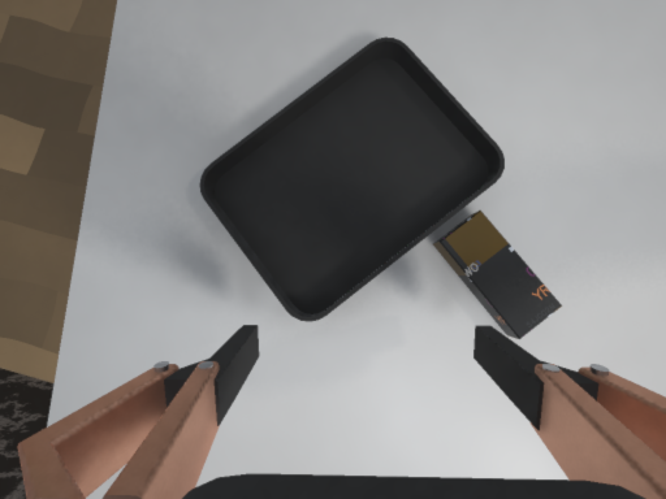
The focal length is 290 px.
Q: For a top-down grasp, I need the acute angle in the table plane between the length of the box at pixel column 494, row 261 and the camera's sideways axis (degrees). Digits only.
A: 53
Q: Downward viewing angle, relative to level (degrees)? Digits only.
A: 83
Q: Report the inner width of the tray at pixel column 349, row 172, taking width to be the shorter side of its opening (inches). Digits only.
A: 4
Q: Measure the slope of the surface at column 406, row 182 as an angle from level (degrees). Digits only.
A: 0
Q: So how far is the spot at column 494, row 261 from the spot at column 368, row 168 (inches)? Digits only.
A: 4
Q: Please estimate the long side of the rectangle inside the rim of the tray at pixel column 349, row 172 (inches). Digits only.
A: 6
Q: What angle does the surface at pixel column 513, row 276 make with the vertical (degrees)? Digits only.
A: 90
